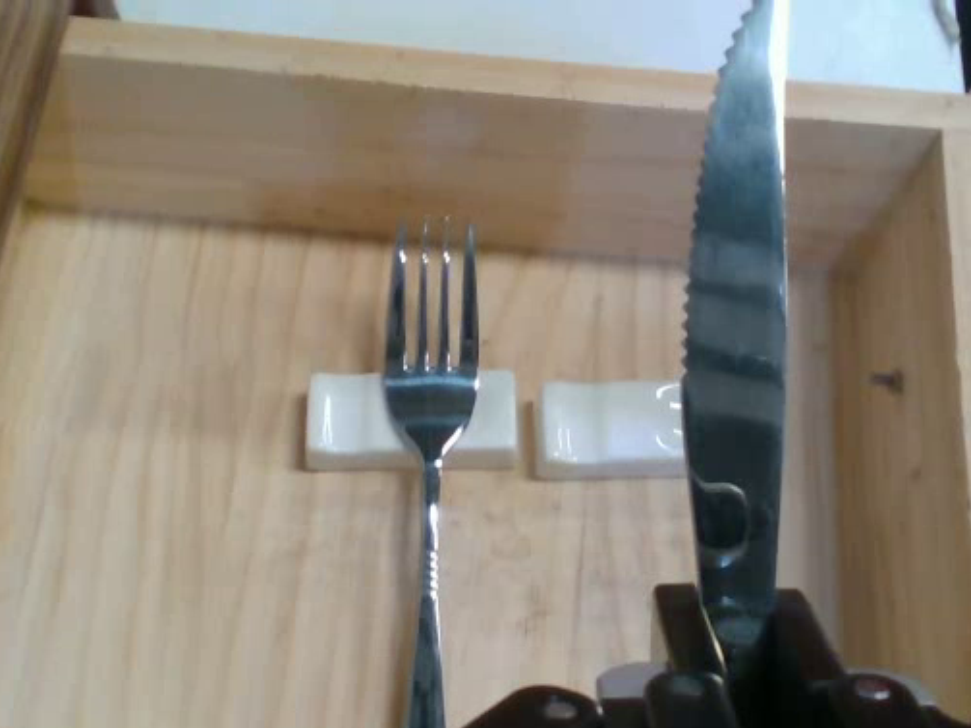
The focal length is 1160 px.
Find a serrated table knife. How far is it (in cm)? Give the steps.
Pixel: (736, 329)
Edge pixels: (687, 351), (785, 353)
Apparent span = √((785 − 687)² + (353 − 351)²) = 98 px
True span ≈ 1.3 cm
Depth = focal length × true span / apparent span = 1160 × 1.3 / 98 = 15.4 cm
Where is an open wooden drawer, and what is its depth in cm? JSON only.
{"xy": [479, 138], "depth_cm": 40.6}
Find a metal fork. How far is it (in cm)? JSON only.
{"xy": [433, 425], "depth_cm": 41.2}
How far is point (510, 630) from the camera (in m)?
0.404
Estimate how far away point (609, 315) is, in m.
0.455
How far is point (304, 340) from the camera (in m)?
0.443
